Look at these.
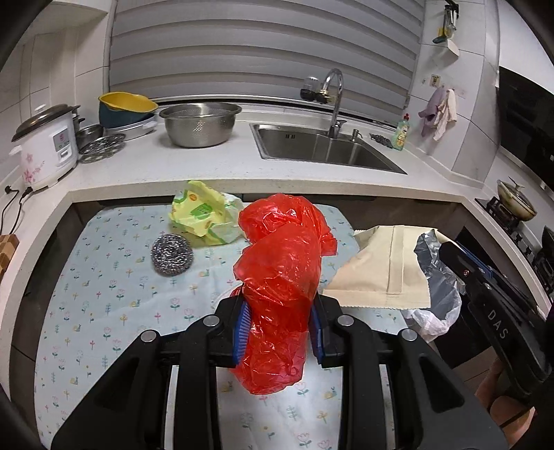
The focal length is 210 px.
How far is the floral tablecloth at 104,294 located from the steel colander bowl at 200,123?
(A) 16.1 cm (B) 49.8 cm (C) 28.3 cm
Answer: (B) 49.8 cm
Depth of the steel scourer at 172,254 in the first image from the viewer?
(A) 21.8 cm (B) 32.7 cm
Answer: (B) 32.7 cm
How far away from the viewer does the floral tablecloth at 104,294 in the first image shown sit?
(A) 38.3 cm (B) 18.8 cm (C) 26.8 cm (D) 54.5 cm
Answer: (C) 26.8 cm
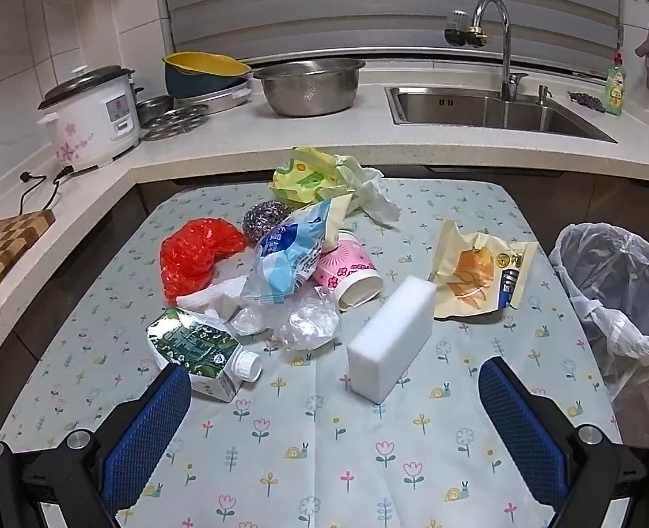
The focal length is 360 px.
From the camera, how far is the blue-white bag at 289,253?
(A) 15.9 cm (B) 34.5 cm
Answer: (B) 34.5 cm
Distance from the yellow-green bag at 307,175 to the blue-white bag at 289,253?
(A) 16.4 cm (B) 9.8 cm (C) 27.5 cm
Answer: (C) 27.5 cm
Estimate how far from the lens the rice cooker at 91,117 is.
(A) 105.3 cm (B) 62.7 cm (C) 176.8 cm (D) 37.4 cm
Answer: (B) 62.7 cm
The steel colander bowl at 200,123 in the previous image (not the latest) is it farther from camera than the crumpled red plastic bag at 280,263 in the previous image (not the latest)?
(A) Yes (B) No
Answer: (A) Yes
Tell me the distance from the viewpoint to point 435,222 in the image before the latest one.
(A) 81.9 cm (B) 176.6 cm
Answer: (A) 81.9 cm
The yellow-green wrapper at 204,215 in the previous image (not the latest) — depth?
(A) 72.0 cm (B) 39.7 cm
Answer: (B) 39.7 cm
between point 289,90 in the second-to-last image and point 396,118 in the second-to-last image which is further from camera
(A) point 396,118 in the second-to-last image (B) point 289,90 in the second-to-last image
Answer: (A) point 396,118 in the second-to-last image
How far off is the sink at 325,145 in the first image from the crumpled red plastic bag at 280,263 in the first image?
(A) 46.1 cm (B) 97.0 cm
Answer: (B) 97.0 cm
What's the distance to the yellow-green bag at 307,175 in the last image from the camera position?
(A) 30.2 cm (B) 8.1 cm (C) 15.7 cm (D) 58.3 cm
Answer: (D) 58.3 cm
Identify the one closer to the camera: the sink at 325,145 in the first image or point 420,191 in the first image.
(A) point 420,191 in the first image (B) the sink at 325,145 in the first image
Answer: (A) point 420,191 in the first image
